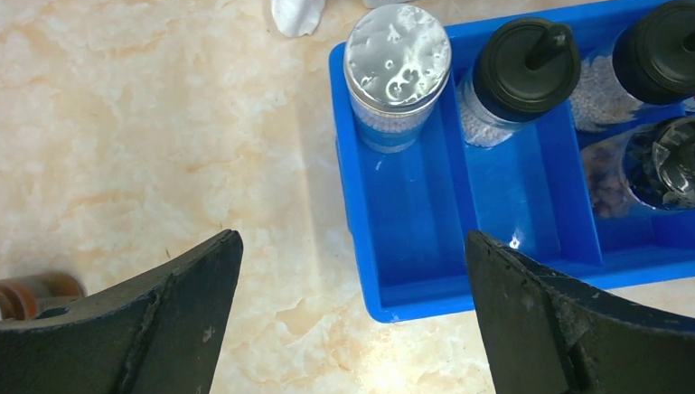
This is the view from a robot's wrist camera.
**What is the true 3D distance from the surface at (125, 326) to the surface at (40, 57)? Use inches.**
17.1

**Taking the surface at (408, 116) as the closer one, how much farther is the surface at (415, 387)? Use inches.**
4.6

**What's the distance to the surface at (456, 73) from the camera position? Use inches.**
12.0

**If I'm looking through this camera, how far away is the surface at (125, 326)? Use inches.**
2.9

